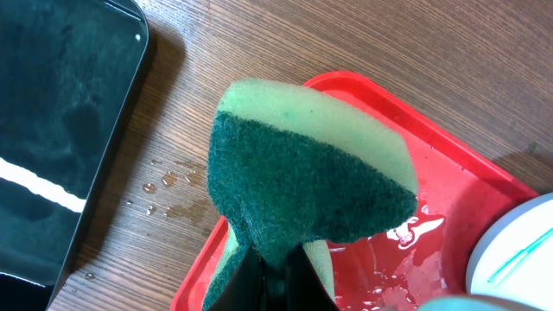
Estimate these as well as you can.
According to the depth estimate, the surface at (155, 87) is 23.2 cm from the camera.
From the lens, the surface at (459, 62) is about 25.0 cm away.
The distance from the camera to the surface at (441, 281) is 29.5 cm.
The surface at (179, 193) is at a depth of 25.3 cm.
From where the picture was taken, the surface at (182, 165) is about 24.8 cm away.
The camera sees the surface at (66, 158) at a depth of 23.4 cm.
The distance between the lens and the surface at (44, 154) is 23.2 cm.
